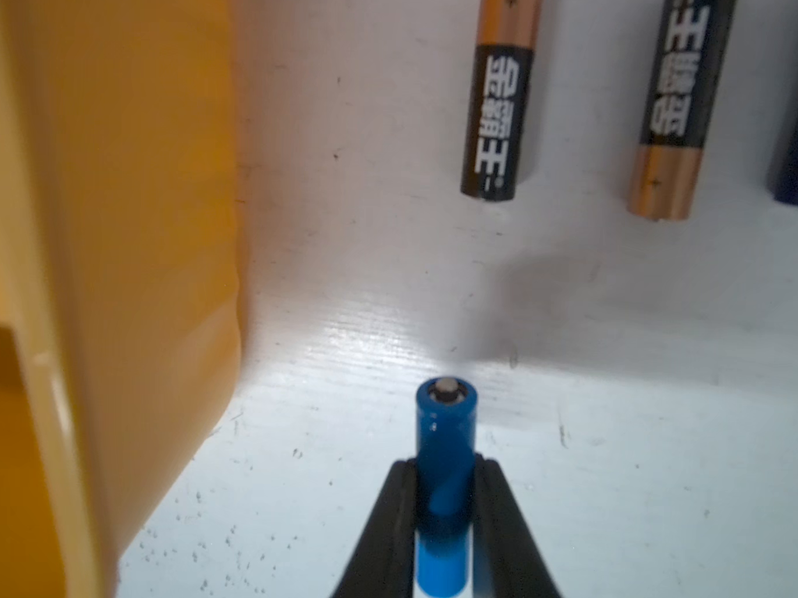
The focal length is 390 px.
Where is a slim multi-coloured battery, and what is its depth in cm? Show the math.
Position in the image: (506, 13)
Opposite edges: (473, 74), (528, 81)
Span in the image = √((528 − 473)² + (81 − 74)²) = 55 px
Physical span ≈ 1.2 cm
Distance from the camera = focal length × physical span / span in the image = 390 × 1.2 / 55 = 8.5 cm
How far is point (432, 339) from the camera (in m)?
0.12
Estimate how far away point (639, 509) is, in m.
0.13
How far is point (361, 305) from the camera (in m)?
0.12
